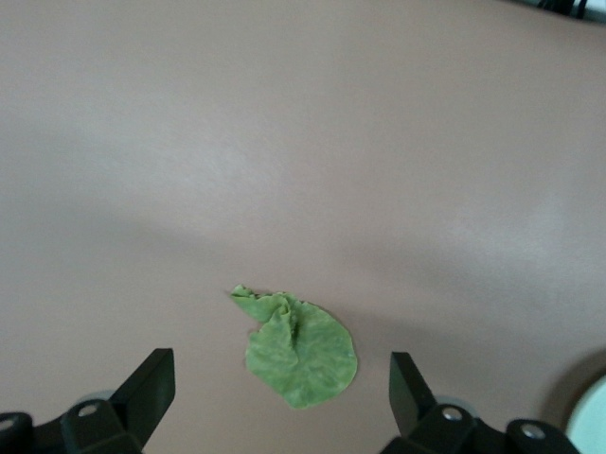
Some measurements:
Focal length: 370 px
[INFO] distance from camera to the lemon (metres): No lemon in view
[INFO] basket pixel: No basket in view
